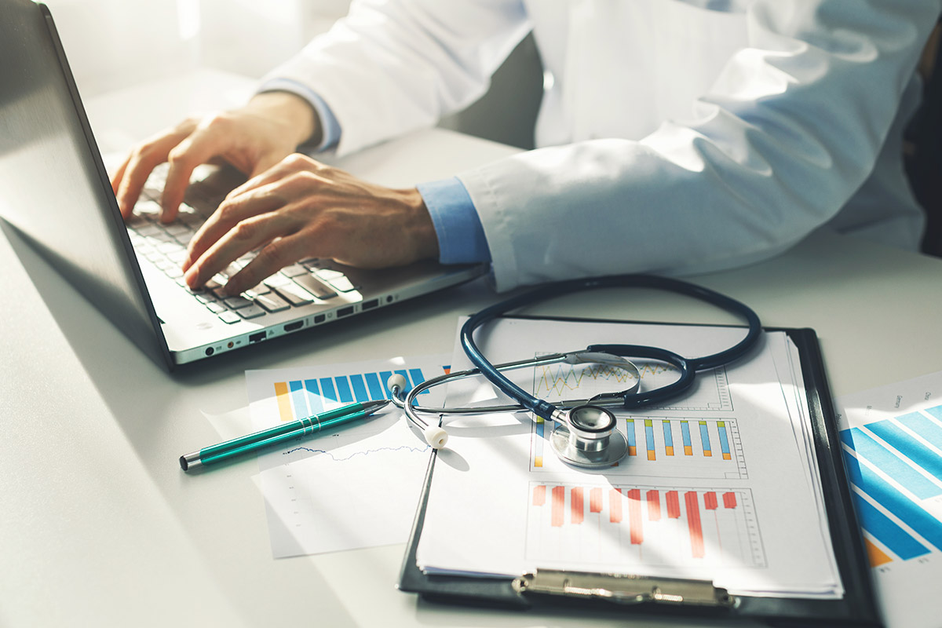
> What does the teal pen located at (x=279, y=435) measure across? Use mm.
About 11 millimetres.
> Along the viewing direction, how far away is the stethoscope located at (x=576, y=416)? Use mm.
Approximately 710 millimetres.
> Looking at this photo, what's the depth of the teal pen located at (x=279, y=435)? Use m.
Depth: 0.728 metres.
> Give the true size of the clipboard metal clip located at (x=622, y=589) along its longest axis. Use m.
Somewhere around 0.119 metres.
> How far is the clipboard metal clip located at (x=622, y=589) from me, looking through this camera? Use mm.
Somewhere near 614 millimetres.
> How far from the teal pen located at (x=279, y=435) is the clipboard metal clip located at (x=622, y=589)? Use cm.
Straight line: 24.4 centimetres.
